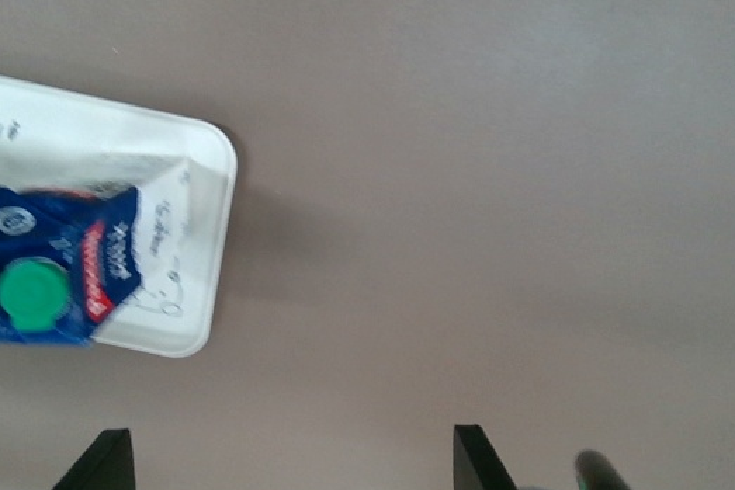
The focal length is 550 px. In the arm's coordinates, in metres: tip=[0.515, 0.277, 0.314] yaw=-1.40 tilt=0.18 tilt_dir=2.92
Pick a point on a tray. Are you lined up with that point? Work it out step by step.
Tray: at (24, 131)
Going straight down, the gripper lands at: (338, 204)
Offset right in the picture ≈ -0.264 m
Offset up in the picture ≈ 0.065 m
Picture right, in the arm's axes = (cos(yaw), sin(yaw)) = (cos(-1.40), sin(-1.40)) = (0.170, -0.985)
Picture up, in the arm's axes = (-sin(yaw), cos(yaw)) = (0.985, 0.170)
Move = offset right * picture right + offset up * picture up = -0.264 * (0.170, -0.985) + 0.065 * (0.985, 0.170) = (0.019, 0.271) m
Target = tip + move = (0.515, 0.277) + (0.019, 0.271) = (0.534, 0.548) m
Distance to move = sqrt(0.019^2 + 0.271^2) = 0.272 m
Lined up (within 0.02 m)? 0.272 >= 0.02, so no
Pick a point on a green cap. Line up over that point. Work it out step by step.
Green cap: at (34, 285)
Going straight down, the gripper lands at: (338, 204)
Offset right in the picture ≈ -0.146 m
Offset up in the picture ≈ 0.004 m
Picture right, in the arm's axes = (cos(yaw), sin(yaw)) = (cos(-1.40), sin(-1.40)) = (0.170, -0.985)
Picture up, in the arm's axes = (-sin(yaw), cos(yaw)) = (0.985, 0.170)
Move = offset right * picture right + offset up * picture up = -0.146 * (0.170, -0.985) + 0.004 * (0.985, 0.170) = (-0.021, 0.144) m
Target = tip + move = (0.515, 0.277) + (-0.021, 0.144) = (0.494, 0.421) m
Distance to move = sqrt((-0.021)^2 + 0.144^2) = 0.146 m
Lined up to begin with (within 0.02 m)? 0.146 >= 0.02, so no
